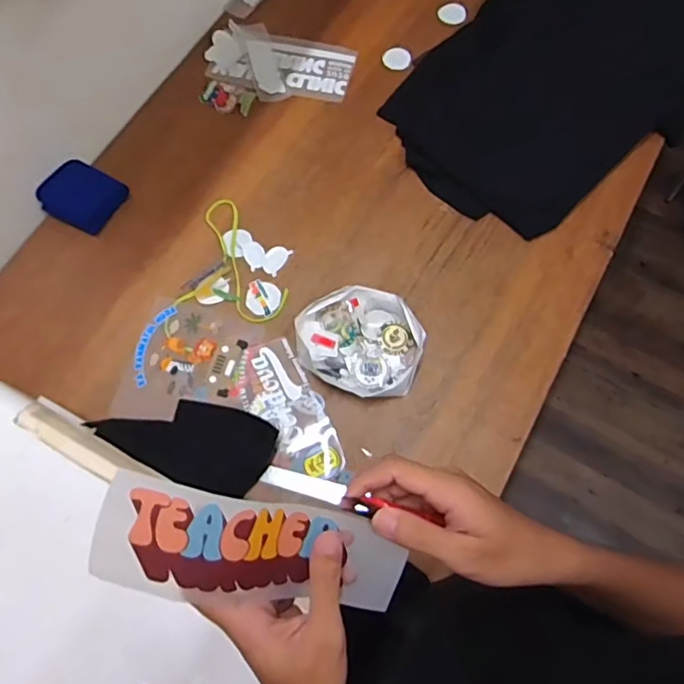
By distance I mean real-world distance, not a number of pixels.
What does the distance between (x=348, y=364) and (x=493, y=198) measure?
0.390 m

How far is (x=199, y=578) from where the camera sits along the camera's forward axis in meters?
0.311

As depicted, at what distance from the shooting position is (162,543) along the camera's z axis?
1.005 ft

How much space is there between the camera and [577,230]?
941 millimetres

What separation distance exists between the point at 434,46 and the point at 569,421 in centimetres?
109.5

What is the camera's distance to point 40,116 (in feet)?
3.059

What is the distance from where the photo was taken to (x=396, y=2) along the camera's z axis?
3.768ft

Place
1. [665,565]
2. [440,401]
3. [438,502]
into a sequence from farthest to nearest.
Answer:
1. [665,565]
2. [440,401]
3. [438,502]

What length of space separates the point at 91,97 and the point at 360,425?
751mm

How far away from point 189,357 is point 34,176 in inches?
17.06

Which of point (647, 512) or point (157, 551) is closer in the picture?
point (157, 551)

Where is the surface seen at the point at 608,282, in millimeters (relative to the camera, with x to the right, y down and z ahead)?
(879, -194, 1763)

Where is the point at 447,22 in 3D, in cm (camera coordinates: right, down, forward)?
(21.6, -65.1, 110.5)

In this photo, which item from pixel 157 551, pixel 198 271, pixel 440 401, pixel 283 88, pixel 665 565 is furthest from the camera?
pixel 665 565

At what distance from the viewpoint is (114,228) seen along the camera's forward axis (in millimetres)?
988

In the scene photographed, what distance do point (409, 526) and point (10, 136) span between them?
0.937 m

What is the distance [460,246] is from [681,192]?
54.65 inches

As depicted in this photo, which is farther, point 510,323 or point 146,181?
point 146,181

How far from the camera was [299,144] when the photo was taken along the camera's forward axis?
101.7cm

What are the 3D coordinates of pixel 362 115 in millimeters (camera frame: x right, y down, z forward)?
(40, -433, 1042)

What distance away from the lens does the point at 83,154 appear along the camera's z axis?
3.306ft

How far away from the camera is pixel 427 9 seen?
112.8 centimetres

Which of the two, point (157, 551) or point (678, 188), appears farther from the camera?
point (678, 188)
